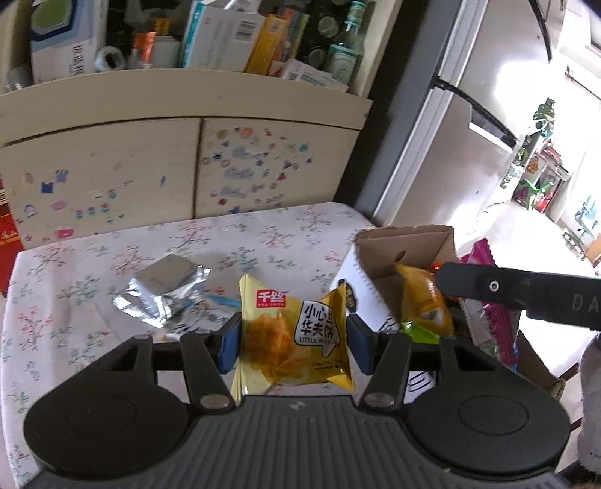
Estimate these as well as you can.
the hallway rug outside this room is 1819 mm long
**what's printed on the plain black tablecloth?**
it's white with a floral print

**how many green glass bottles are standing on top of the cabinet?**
one

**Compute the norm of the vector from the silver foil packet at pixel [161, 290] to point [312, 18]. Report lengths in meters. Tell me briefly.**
About 0.438 m.

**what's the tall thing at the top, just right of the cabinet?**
a fridge

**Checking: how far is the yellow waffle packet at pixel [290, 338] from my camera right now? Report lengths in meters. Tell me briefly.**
Estimated at 0.128 m.

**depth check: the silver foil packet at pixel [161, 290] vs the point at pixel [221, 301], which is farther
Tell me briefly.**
The more distant is the point at pixel [221, 301].

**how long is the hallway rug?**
1819 mm

